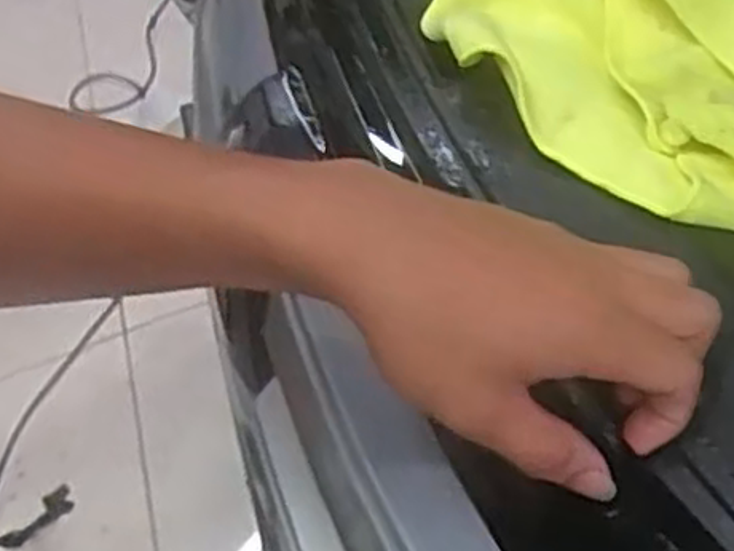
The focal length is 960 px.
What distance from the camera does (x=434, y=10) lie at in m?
0.575

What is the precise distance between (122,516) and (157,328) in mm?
313

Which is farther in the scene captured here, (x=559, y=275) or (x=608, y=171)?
(x=608, y=171)

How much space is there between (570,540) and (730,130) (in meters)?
0.211

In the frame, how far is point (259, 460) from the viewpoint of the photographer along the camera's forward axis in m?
0.619

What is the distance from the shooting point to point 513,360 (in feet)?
1.087

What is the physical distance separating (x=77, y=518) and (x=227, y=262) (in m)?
1.402

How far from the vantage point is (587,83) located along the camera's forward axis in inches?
19.63

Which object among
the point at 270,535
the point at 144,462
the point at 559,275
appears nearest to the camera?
the point at 559,275

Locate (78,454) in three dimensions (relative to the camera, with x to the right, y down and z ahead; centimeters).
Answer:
(-42.2, 26.9, 175.4)

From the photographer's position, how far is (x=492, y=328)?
33.0 centimetres

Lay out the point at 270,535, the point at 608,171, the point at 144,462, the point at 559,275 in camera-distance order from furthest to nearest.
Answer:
the point at 144,462 → the point at 270,535 → the point at 608,171 → the point at 559,275

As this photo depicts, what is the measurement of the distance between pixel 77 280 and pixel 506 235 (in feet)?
0.511

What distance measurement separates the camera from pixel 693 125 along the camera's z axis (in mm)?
449

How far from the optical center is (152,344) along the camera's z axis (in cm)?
181.6

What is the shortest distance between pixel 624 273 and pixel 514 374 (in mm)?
59

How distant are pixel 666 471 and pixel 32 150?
25.8 cm

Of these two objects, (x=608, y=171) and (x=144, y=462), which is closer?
(x=608, y=171)

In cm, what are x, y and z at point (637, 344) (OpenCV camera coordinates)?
(9.7, 2.6, 34.1)

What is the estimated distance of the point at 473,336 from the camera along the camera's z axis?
0.331 metres

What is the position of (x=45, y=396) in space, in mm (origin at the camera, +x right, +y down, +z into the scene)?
(-491, 184, 1816)

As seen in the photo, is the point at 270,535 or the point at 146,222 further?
the point at 270,535

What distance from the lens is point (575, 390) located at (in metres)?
0.383
